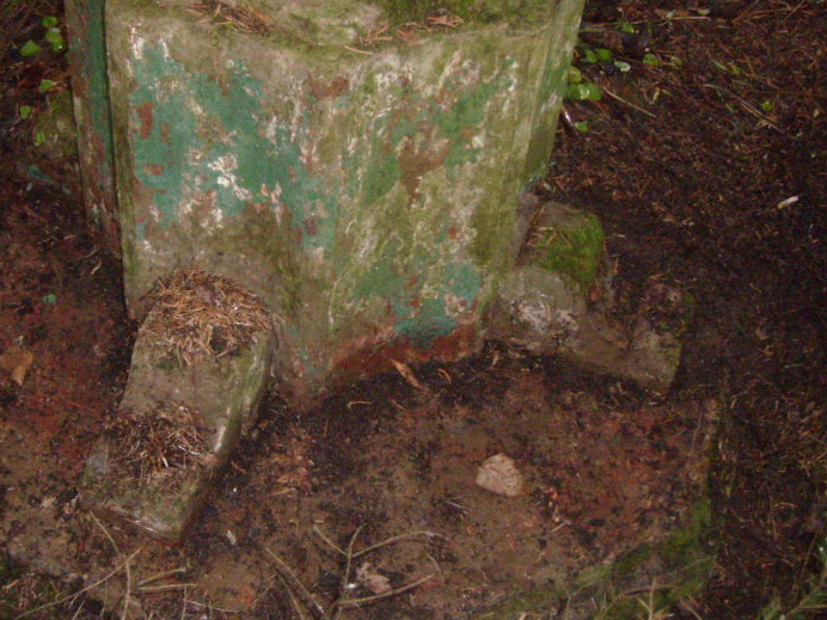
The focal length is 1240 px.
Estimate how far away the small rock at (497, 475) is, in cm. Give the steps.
Opposite edges: (475, 479), (524, 479)
Actual span ≈ 6.0 cm
Span in the image = 524 - 475 = 49 px
Depth = focal length · actual span / span in the image = 1240 · 6.0 / 49 = 151.8 cm
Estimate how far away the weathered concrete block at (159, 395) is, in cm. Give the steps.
Opposite edges: (260, 335), (175, 539)
Actual span ≈ 26.4 cm
Span in the image = √((260 - 175)² + (539 - 335)²) = 221 px
Depth = focal length · actual span / span in the image = 1240 · 26.4 / 221 = 148.1 cm
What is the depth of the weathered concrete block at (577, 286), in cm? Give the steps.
Opposite edges: (509, 269), (687, 327)
Actual span ≈ 25.4 cm
Span in the image = √((687 - 509)² + (327 - 269)²) = 187 px
Depth = focal length · actual span / span in the image = 1240 · 25.4 / 187 = 168.4 cm
